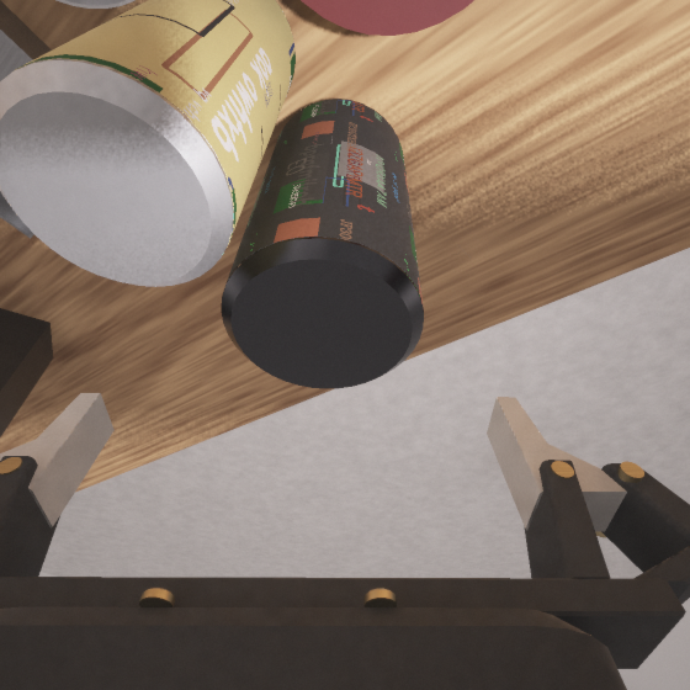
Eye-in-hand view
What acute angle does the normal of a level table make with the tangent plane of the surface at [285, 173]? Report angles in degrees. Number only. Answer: 0
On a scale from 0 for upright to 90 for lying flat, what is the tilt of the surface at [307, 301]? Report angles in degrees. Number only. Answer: 90
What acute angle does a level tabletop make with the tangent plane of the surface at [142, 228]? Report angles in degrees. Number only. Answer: 0
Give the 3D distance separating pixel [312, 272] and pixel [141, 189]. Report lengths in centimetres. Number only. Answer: 4.7
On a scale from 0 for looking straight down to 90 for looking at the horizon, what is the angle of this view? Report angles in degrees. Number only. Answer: 47
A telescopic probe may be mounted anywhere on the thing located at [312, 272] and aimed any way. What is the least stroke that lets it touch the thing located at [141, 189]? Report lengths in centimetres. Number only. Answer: 0.8
